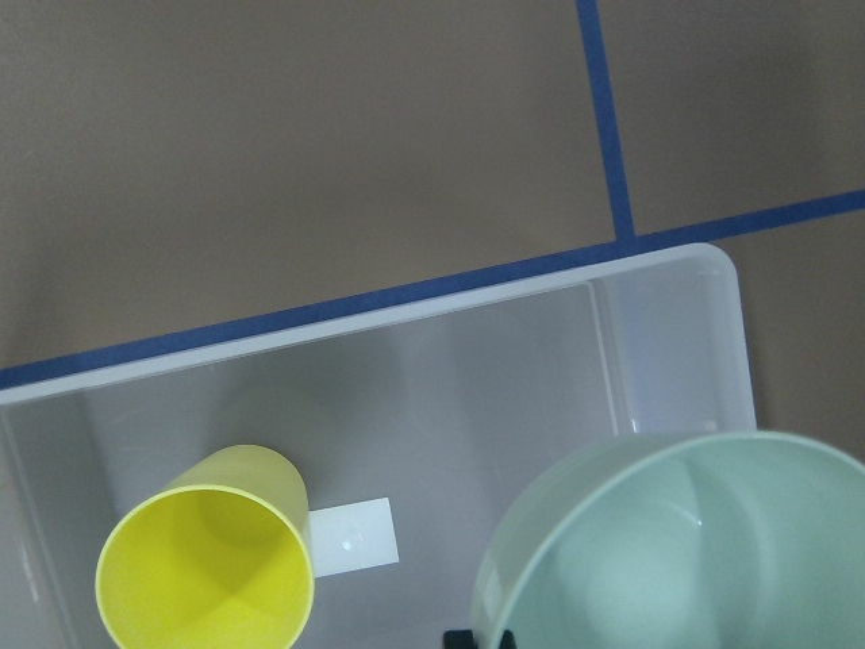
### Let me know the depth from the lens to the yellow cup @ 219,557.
I'd say 29.1 cm.

